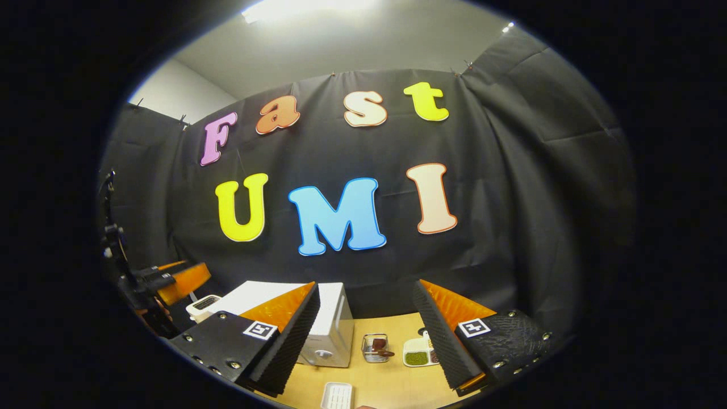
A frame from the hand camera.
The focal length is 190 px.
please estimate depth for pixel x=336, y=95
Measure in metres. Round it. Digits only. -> 0.69
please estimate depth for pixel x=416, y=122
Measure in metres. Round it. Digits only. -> 0.69
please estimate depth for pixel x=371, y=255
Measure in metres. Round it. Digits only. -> 0.68
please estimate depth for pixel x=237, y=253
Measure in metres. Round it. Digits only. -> 0.65
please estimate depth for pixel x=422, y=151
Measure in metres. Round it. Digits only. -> 0.69
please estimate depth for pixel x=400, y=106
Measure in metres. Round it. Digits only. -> 0.69
